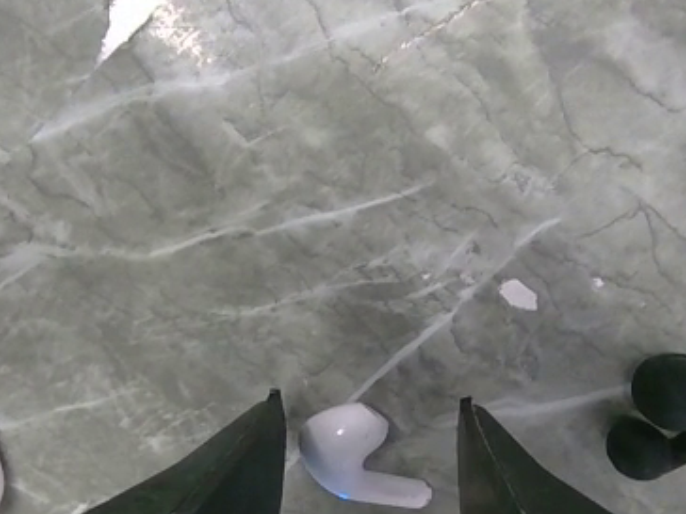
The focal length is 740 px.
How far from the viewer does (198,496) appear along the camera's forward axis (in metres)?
0.095

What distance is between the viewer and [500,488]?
95 mm

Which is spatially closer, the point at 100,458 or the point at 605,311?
the point at 605,311

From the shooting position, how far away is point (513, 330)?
0.146 meters

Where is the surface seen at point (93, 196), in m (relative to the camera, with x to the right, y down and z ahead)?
(-0.048, -0.011, 0.150)

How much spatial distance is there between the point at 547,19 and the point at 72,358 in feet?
0.381

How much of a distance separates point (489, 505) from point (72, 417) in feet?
0.339

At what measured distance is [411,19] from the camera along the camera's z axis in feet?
0.438

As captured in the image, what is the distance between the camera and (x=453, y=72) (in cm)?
13.5

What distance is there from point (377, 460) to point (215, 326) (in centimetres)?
4.5

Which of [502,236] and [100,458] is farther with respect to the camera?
[100,458]

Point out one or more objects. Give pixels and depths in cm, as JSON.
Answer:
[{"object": "counter", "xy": [532, 110], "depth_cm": 13.5}, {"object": "white earbud", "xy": [359, 458], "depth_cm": 14.9}, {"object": "black earbuds", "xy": [673, 413], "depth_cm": 13.5}]

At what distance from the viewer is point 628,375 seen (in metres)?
0.145

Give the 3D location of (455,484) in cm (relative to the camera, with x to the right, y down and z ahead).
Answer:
(2.4, 5.0, 15.7)

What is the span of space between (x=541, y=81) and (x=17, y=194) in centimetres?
10.3

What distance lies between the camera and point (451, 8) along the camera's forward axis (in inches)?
5.20

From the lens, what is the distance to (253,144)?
0.143 metres
